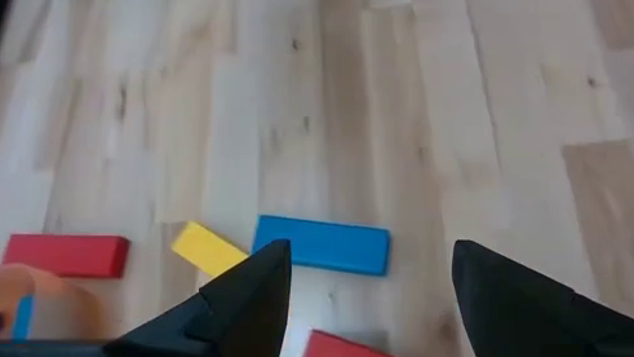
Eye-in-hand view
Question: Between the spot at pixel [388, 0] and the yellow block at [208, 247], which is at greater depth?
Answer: The spot at pixel [388, 0].

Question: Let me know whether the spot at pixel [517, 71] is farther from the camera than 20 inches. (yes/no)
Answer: No.

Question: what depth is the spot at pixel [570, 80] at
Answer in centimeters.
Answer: 30.1 centimeters.

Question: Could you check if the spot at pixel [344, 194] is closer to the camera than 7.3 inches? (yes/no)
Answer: No.

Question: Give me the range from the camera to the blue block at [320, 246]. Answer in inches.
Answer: 10.9 inches.

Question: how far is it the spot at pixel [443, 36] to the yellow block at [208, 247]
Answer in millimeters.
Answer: 244 millimeters.

